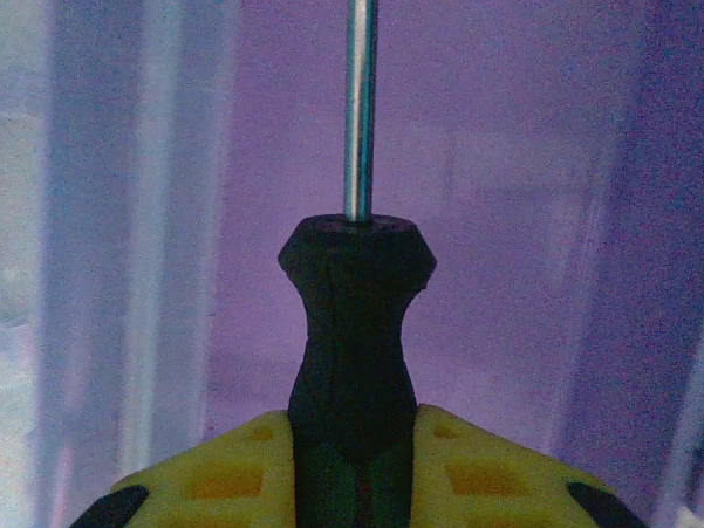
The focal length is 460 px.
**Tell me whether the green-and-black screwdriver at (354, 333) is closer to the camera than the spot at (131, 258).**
Yep

